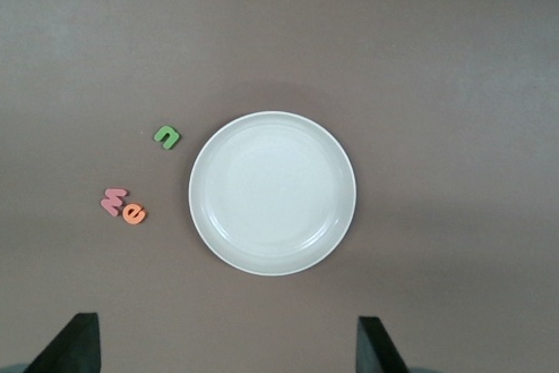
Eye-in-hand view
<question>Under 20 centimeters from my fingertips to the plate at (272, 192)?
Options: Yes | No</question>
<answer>No</answer>
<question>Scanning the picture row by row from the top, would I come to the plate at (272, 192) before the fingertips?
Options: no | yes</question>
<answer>yes</answer>
